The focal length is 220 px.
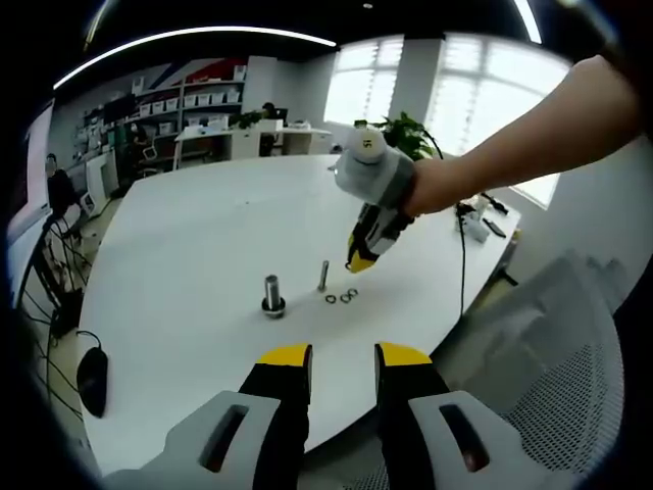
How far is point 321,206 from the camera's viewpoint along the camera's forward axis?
645 millimetres

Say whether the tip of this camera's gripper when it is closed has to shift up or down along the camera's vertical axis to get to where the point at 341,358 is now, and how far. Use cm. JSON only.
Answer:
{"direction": "down", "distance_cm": 9.6}

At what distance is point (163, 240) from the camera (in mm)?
385

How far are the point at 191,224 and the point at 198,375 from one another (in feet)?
1.310

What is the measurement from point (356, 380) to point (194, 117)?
18.295 ft

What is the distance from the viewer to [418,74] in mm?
1999

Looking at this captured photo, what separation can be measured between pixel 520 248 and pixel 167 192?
9.408ft

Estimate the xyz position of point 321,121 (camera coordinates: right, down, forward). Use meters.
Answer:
(-0.372, -2.624, 3.891)

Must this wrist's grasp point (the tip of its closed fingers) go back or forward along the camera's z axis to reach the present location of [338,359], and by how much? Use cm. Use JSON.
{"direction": "forward", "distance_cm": 13.8}

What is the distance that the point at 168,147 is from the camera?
10.679ft

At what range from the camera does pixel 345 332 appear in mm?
301

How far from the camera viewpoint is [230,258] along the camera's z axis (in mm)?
386

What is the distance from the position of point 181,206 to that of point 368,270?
579 mm

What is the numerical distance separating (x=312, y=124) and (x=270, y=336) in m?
4.795

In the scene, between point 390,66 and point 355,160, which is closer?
point 355,160

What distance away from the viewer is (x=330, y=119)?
146.20 inches

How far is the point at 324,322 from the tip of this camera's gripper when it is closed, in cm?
19.7

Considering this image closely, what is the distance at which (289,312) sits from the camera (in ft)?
1.026

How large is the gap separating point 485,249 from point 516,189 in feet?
6.299

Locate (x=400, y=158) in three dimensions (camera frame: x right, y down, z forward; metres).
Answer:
(0.062, -0.093, 0.202)

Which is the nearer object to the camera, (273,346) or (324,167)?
(273,346)

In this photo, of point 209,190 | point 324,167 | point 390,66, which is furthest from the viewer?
point 390,66

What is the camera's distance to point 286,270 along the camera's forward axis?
39.0cm

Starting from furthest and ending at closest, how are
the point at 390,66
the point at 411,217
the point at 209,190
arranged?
1. the point at 390,66
2. the point at 209,190
3. the point at 411,217

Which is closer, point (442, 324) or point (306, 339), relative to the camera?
point (306, 339)

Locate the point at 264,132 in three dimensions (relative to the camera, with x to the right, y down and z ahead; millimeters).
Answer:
(-1057, -1649, 2589)

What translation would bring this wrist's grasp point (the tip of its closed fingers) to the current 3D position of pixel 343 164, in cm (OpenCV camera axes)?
(0.6, -13.8, 8.8)
